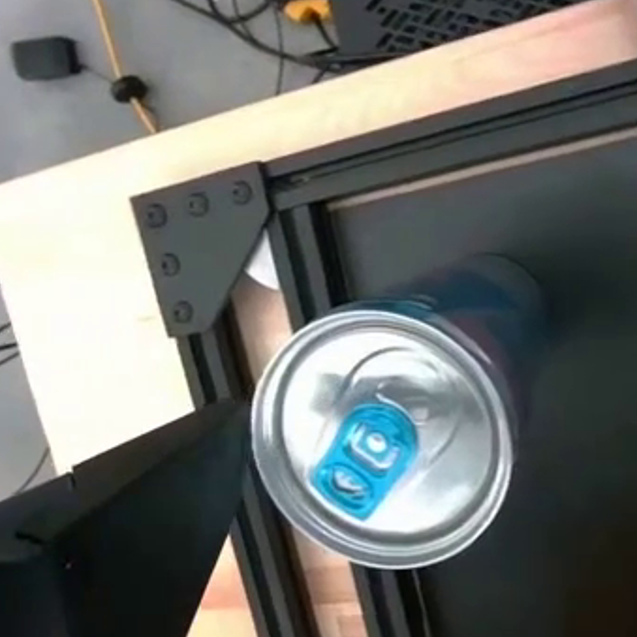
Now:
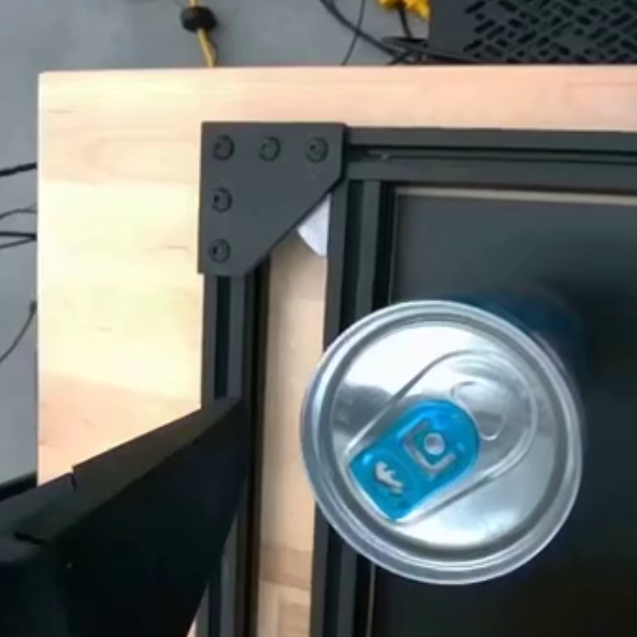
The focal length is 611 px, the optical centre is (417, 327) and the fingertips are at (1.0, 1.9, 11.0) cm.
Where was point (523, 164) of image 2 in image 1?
[434, 149]
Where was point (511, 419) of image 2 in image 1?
[438, 402]
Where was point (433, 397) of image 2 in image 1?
[364, 399]
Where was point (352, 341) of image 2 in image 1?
[281, 366]
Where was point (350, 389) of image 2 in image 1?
[293, 410]
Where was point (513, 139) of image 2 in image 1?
[416, 130]
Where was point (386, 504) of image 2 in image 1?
[352, 507]
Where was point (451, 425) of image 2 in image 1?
[387, 421]
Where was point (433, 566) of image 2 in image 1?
[410, 552]
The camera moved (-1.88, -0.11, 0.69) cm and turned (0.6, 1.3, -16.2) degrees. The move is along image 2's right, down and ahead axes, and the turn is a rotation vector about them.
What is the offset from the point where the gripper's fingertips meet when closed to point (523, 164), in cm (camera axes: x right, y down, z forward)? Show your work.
Same point in image 1: (434, 149)
Lens distortion: small
Without the rotation = (434, 149) rotated by (-0.6, -1.3, 16.2) degrees = (468, 166)
Disparity in x = 468 - 523 = -55 px
Pixels from centre = 468 - 417 = 51 px
Depth = (focal length * move right - pixels from centre * move ahead) / disparity = (611 * (-1.88) - 51 * 0.69) / (-55) = (-1148.68 - 35.19) / (-55) = -1183.87 / (-55) = 21.5 cm
Right of the camera = (x - centre x) * depth / focal length = (523 - 417) * 21.5 / 611 = 3.7 cm
Down from the camera = (y - centre y) * depth / focal length = (164 - 327) * 21.5 / 611 = -5.7 cm
From the fingertips = (right, down, depth) - fingertips = (3.7, -5.7, 21.5) - (1.0, 1.9, 11.0) = (2.7, -7.6, 10.5) cm
Is that point where the fingertips would close? no
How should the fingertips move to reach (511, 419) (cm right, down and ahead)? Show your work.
Same point in image 1: (438, 402)
Lens distortion: small
Without the rotation = (438, 402) rotated by (-0.6, -1.3, 16.2) degrees = (402, 409)
Disparity in x = 402 - 511 = -109 px
Pixels from centre = 402 - 417 = -15 px
Depth = (focal length * move right - pixels from centre * move ahead) / disparity = (611 * (-1.88) - (-15) * 0.69) / (-109) = (-1148.68 - (-10.35)) / (-109) = -1138.33 / (-109) = 10.4 cm
Right of the camera = (x - centre x) * depth / focal length = (511 - 417) * 10.4 / 611 = 1.6 cm
Down from the camera = (y - centre y) * depth / focal length = (419 - 327) * 10.4 / 611 = 1.6 cm
From the fingertips = (right, down, depth) - fingertips = (1.6, 1.6, 10.4) - (1.0, 1.9, 11.0) = (0.6, -0.3, -0.6) cm
Is that point where the fingertips would close? yes
